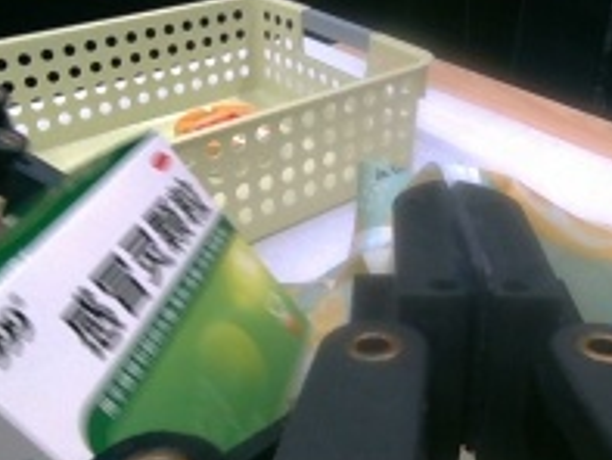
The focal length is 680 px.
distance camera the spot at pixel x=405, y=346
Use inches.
It's 2.8 in away.
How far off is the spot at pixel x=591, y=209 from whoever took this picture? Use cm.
40.7 cm.
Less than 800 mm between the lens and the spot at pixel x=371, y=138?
Yes
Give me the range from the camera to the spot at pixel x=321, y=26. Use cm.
The spot at pixel x=321, y=26 sits about 49.8 cm away.
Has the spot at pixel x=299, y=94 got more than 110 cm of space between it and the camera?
No
